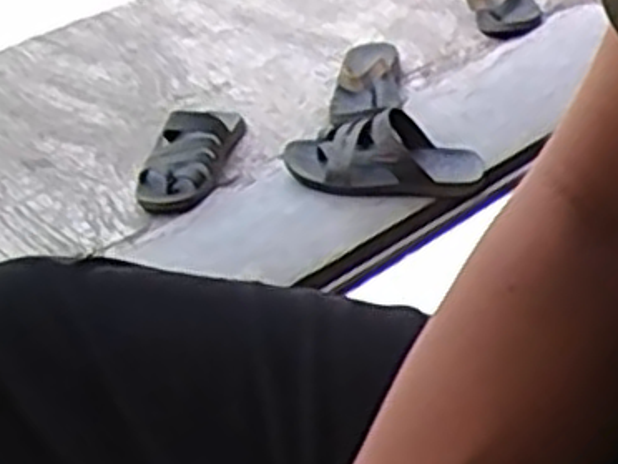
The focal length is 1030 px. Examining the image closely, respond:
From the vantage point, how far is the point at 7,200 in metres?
1.419

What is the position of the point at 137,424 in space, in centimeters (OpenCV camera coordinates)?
(-7.4, 8.3, 44.4)

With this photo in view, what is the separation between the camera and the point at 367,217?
1336mm

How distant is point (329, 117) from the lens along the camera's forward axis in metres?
1.537

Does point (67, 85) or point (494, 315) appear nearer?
point (494, 315)

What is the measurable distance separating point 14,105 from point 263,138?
0.396 meters

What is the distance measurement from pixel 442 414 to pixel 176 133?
1123 millimetres

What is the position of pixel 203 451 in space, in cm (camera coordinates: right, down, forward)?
(-4.4, 9.2, 43.3)

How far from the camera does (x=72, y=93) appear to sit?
1.634 m

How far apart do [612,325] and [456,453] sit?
6.5 centimetres

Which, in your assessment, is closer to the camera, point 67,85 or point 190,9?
point 67,85

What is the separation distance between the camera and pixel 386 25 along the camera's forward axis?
179.2cm

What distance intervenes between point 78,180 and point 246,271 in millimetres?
311

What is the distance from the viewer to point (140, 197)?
4.600 ft

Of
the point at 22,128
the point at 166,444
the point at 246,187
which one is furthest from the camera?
the point at 22,128

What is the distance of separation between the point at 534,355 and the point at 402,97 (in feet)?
4.041

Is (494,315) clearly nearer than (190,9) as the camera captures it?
Yes

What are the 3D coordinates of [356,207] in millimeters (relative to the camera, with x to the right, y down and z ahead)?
(62, -33, 1348)

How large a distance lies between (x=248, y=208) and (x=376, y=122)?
0.687ft

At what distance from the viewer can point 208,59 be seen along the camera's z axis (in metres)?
1.733

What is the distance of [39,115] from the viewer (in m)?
1.576

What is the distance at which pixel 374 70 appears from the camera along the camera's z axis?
5.083 feet

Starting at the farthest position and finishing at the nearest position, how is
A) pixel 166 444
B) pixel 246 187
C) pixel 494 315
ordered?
pixel 246 187 > pixel 166 444 > pixel 494 315
